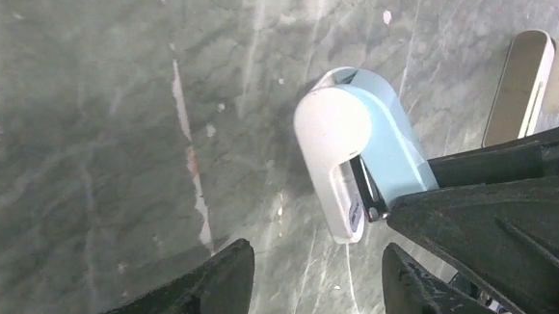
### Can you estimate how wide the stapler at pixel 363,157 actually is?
38 millimeters

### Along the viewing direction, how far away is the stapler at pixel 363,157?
140 millimeters

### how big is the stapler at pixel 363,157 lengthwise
53 millimeters

